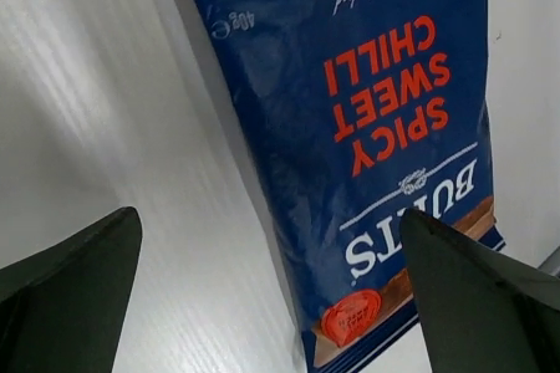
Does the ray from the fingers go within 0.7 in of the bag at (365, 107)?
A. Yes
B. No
B.

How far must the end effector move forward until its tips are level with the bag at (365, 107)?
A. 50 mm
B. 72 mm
A.

